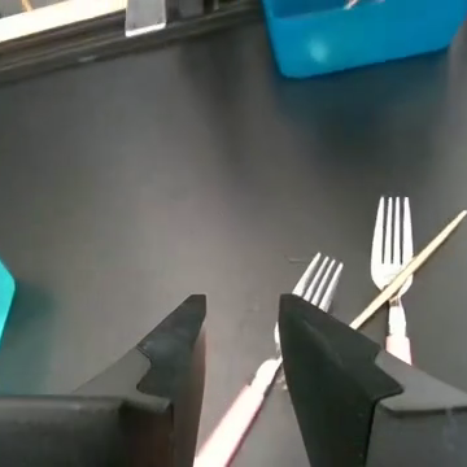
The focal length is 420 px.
My fingers need to get to the teal bin at (330, 38). Left or right, up or down, forward or back, by how much each (cm)? No need to be exact. Answer in a sentence. You'd move 11 cm to the right, 10 cm up and 33 cm forward.
Along the approach axis only, how far from the fingertips to the fork at (389, 257) (cm)? No need to be exact. Tell me briefly. Approximately 18 cm.
what's the forward distance to the pink handle at (219, 448) from the fingertips along the approach axis
I need it in cm. No need to be exact. Tell me briefly. 10 cm ahead.
Must the jaws be moved left so they line up with the fork at (389, 257)? no
in gripper-cam coordinates, is the pink handle at (219, 448) an up move or a down move? Tell me briefly. Needs to go down.
